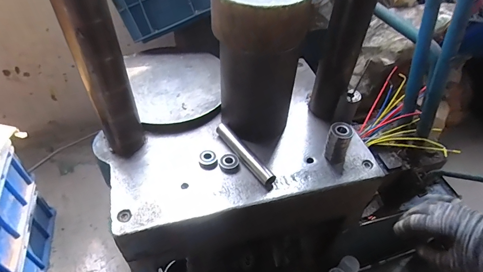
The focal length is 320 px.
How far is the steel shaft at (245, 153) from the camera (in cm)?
56.4
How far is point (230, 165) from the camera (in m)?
0.552
